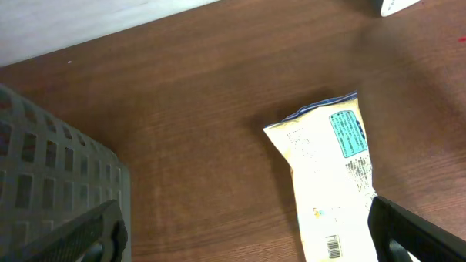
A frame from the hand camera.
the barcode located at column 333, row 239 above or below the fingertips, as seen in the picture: below
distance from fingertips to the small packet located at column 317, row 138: 24.7 centimeters
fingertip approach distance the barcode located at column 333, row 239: 14.1 centimeters
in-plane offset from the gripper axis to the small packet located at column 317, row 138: right by 9.2 centimeters / down by 8.7 centimeters
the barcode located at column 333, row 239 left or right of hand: right
